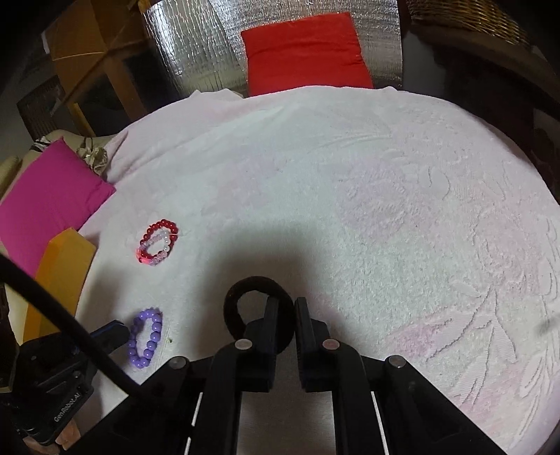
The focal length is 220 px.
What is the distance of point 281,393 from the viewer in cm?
11.9

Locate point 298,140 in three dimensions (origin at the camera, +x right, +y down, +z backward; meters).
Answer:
(0.022, -0.152, -0.283)

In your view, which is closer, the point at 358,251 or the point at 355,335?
the point at 355,335

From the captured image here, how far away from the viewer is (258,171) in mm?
255

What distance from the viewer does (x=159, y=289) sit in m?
0.194

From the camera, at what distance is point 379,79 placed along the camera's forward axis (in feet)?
2.017

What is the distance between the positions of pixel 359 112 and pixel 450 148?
0.576 ft

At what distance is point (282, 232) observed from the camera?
19.4 cm

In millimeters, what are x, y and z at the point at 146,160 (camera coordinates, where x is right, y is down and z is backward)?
(-352, -220, -438)

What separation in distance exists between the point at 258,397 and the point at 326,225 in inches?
5.87

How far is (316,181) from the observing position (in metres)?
0.223

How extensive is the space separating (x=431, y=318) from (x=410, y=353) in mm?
30

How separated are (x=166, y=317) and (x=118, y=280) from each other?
4.48 inches

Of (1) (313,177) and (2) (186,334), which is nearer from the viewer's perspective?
(2) (186,334)

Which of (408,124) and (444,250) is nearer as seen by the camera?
(444,250)

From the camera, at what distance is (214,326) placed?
0.158 m

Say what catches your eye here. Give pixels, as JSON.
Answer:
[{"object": "dark red bead bracelet", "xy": [163, 225]}, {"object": "crinkled silver foil sheet", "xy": [195, 52]}]

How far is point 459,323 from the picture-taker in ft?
0.368
